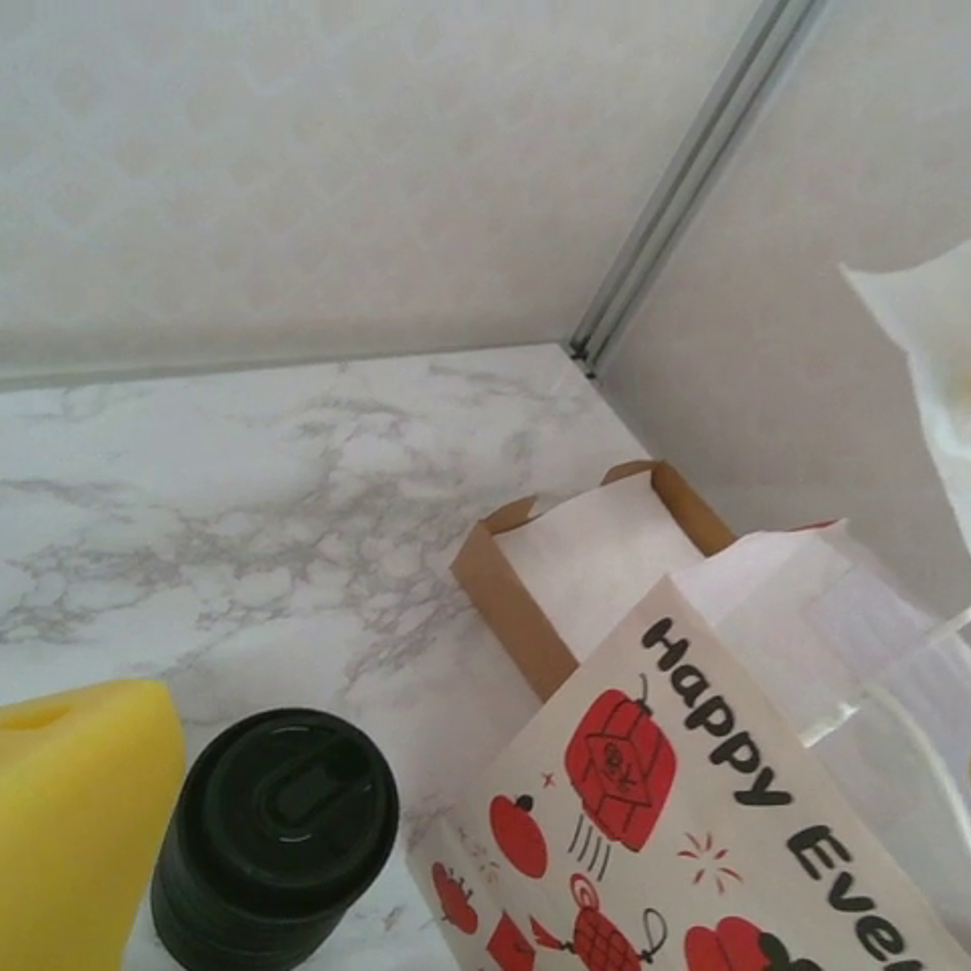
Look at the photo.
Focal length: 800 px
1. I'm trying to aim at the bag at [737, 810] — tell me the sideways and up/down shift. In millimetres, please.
Correction is 49mm right and 139mm down.
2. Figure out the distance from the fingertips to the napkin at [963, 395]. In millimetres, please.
It measures 342mm.
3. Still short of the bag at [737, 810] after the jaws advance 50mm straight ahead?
yes
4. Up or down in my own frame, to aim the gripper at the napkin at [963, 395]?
Move the gripper down.
